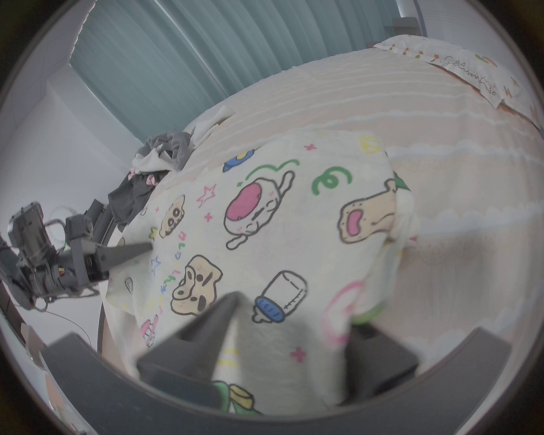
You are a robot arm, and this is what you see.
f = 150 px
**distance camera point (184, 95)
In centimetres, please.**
approximately 109 cm

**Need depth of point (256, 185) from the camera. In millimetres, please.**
approximately 113 mm

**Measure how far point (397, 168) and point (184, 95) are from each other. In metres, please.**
approximately 1.87 m

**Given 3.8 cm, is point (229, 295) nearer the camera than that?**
no

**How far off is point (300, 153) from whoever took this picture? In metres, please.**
approximately 0.10 m

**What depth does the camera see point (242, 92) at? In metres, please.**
approximately 0.75 m

